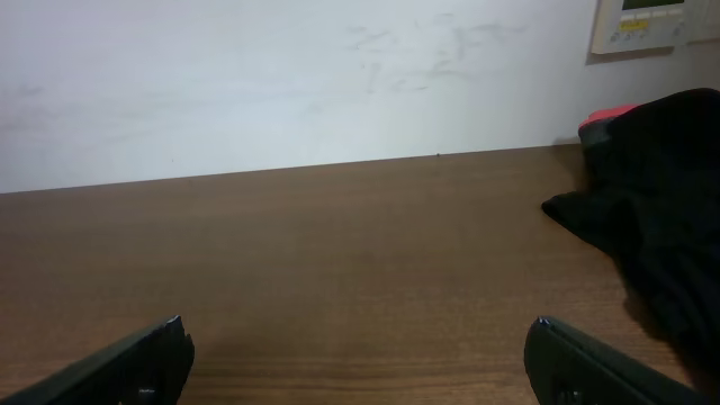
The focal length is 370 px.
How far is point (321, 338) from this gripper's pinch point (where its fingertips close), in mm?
228

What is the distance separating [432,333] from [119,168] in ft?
2.017

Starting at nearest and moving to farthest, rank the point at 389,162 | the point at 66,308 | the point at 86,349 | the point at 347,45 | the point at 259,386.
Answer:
1. the point at 259,386
2. the point at 86,349
3. the point at 66,308
4. the point at 347,45
5. the point at 389,162

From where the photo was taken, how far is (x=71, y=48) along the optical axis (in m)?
0.548

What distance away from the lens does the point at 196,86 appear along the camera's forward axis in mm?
571

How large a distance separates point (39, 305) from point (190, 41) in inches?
15.43

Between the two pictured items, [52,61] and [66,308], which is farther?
[52,61]

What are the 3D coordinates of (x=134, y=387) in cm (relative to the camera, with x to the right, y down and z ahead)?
(-4.6, 3.8, 7.4)

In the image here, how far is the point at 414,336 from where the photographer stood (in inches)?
11.68

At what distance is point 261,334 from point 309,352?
0.050m

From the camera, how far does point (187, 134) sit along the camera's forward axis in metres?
0.609

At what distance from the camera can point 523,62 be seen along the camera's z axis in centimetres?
54.8

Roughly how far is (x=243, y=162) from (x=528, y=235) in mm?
462

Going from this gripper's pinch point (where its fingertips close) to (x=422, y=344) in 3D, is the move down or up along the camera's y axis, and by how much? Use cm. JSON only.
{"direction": "down", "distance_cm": 7.9}

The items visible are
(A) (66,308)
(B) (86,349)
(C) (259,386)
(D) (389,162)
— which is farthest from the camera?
(D) (389,162)

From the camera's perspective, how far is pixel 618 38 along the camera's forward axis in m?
0.519

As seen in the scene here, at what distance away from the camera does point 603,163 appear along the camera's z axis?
461 mm

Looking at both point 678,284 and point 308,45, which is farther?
point 308,45

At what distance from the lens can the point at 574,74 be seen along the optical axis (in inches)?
21.86

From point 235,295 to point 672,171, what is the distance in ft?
1.571

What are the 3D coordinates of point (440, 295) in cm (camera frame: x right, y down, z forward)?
(7.7, 8.6, 33.4)

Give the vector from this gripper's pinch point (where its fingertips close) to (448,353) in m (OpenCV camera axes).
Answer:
(0.071, 0.083, 0.185)

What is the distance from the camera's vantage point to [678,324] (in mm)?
259

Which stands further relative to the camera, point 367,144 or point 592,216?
point 367,144

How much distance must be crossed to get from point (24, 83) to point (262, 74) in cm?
38.3

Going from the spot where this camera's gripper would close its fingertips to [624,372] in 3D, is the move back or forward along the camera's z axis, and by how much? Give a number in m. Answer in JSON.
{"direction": "back", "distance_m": 0.031}

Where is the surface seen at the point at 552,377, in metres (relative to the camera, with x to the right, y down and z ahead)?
(0.045, 0.041, 0.083)
